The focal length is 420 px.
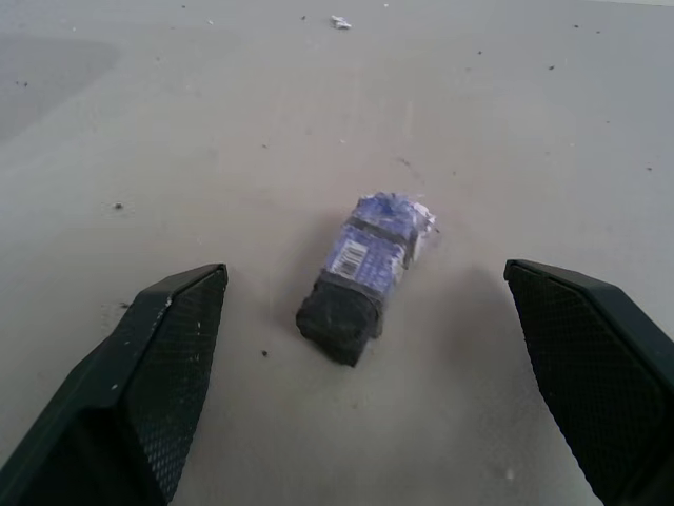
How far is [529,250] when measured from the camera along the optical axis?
0.379 feet

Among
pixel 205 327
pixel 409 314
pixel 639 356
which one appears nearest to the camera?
pixel 639 356

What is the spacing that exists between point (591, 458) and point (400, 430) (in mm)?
34

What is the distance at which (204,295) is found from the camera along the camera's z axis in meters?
0.083

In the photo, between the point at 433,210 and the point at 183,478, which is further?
the point at 433,210

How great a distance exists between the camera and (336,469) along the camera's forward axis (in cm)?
8.1

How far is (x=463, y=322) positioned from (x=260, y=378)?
0.051 meters

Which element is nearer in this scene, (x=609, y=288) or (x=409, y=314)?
(x=609, y=288)

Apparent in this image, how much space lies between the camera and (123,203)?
4.74 inches

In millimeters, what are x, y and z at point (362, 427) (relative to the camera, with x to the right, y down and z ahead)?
(7, 36, 87)

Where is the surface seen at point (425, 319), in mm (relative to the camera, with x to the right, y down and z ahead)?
(23, 17, 103)

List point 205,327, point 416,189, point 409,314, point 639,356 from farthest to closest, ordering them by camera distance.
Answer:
point 416,189, point 409,314, point 205,327, point 639,356

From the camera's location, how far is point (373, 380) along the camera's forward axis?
0.093 m

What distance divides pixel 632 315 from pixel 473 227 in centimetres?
5.6

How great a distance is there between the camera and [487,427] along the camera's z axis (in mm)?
87

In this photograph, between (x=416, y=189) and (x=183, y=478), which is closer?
(x=183, y=478)

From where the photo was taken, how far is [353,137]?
5.71 inches

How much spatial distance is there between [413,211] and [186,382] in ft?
0.220

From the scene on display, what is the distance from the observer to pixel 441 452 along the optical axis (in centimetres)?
8.4

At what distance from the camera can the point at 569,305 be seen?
76 millimetres

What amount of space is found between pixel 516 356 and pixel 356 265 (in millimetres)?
44

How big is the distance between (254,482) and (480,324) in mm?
62

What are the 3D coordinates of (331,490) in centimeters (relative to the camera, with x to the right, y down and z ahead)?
(0.0, 4.5, 7.9)
